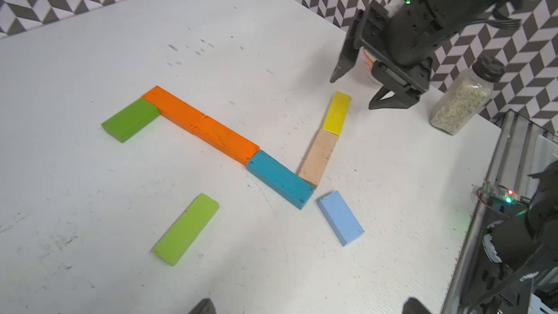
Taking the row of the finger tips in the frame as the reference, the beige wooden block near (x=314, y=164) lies above it.
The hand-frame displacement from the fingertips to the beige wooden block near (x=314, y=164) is 23 mm to the right, 64 mm down and 239 mm forward.
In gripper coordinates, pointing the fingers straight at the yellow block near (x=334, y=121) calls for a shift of 57 mm to the right and 29 mm down.
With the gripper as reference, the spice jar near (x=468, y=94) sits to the right.
